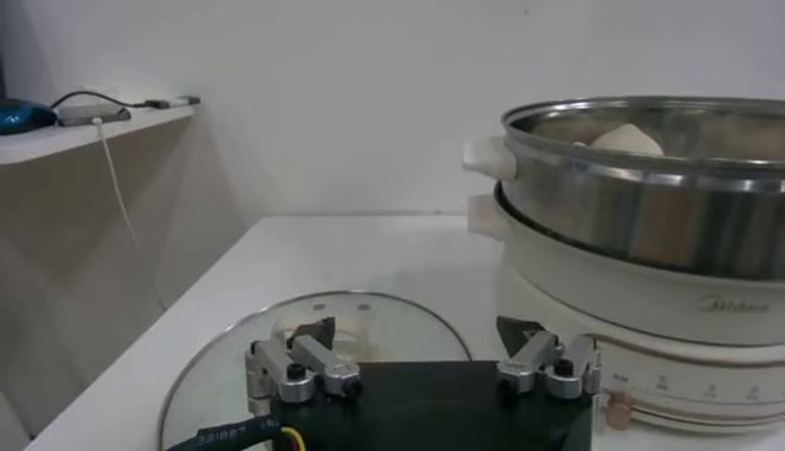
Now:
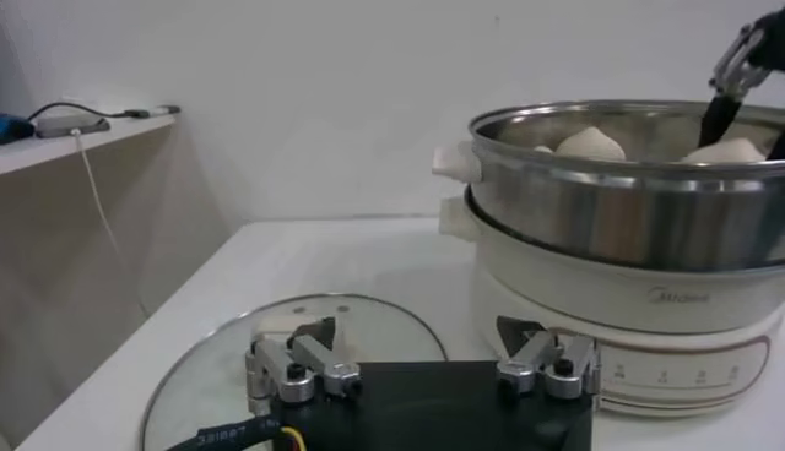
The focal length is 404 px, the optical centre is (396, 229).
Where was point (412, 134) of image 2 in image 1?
[435, 128]
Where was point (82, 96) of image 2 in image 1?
[104, 86]
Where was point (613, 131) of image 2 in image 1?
[652, 129]
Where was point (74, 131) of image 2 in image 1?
[95, 120]
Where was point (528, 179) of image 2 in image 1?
[565, 176]
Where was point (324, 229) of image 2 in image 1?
[342, 224]
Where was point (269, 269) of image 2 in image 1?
[287, 263]
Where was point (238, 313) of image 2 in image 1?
[258, 307]
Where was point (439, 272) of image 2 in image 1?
[461, 271]
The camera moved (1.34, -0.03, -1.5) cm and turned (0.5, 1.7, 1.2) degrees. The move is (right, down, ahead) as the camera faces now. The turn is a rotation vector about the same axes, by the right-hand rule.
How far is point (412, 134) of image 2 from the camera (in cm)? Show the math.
Match in image 1: (435, 128)
Lens distortion: small
With the camera's turn undone = (435, 128) rotated by (-0.5, -1.7, -1.2) degrees = (421, 131)
Disparity in x = 421 - 412 = 9 px, too small to triangulate
Depth by eye ≈ 69.4 cm
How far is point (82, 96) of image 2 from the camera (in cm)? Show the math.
Match in image 1: (104, 86)
Lens distortion: small
With the camera's turn undone = (104, 86) rotated by (-0.5, -1.7, -1.2) degrees = (83, 93)
Disparity in y = 93 - 96 = -3 px, too small to triangulate
Depth by eye ≈ 70.6 cm
